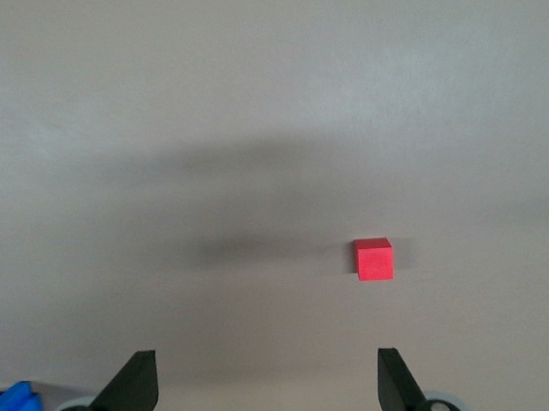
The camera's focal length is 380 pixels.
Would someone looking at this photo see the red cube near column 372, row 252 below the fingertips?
no
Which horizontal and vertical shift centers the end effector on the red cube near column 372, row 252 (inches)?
4 inches to the right / 0 inches up
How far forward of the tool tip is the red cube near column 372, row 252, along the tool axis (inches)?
9 inches
